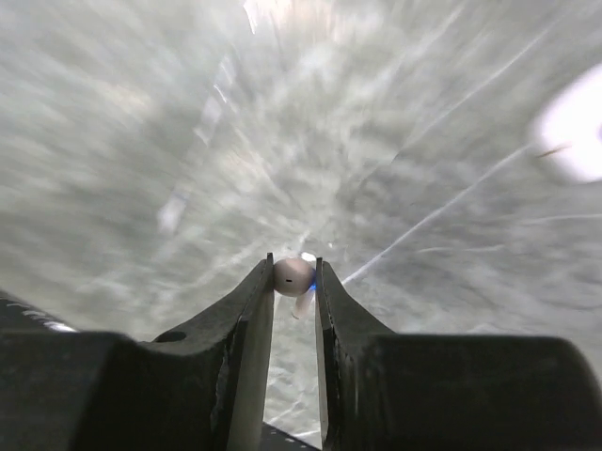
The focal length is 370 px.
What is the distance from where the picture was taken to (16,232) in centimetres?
24.3

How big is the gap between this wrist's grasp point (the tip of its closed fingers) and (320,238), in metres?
0.071

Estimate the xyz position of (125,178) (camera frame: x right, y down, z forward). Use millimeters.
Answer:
(-110, -27, 221)

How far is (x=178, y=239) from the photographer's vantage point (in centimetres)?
23.0

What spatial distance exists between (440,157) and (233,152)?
0.371ft

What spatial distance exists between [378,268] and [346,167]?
0.063 m

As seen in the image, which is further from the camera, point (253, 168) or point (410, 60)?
point (253, 168)

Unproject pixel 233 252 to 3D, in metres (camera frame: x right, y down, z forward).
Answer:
(-0.046, 0.018, 0.228)

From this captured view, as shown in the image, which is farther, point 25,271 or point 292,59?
point 25,271

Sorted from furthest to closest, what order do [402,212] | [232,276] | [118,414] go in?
1. [232,276]
2. [402,212]
3. [118,414]

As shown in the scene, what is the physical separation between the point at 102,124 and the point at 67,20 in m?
0.055

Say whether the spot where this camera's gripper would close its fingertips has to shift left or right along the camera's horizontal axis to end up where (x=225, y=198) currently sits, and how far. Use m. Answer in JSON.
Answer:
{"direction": "left", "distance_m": 0.043}

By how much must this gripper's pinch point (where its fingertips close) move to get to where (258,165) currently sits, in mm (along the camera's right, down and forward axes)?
(-23, -51, 60)

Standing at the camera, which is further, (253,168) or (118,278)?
(118,278)

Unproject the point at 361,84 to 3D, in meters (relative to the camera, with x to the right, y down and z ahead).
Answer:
(0.028, -0.072, 0.189)

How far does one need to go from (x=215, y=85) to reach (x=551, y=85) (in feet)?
0.558

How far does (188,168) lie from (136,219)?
4.9cm

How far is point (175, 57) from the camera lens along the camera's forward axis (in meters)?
0.196

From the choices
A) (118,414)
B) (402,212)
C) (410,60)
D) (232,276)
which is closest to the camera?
(118,414)

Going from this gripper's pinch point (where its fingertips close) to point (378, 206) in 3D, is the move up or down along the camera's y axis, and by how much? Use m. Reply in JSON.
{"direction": "up", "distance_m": 0.028}

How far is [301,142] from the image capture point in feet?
0.663

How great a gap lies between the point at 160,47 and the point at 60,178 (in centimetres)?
10.4

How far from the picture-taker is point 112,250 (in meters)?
0.238

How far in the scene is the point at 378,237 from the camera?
0.214 meters

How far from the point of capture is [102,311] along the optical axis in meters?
0.254

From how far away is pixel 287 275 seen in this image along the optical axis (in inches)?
4.88

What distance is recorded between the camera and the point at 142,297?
24.7 centimetres
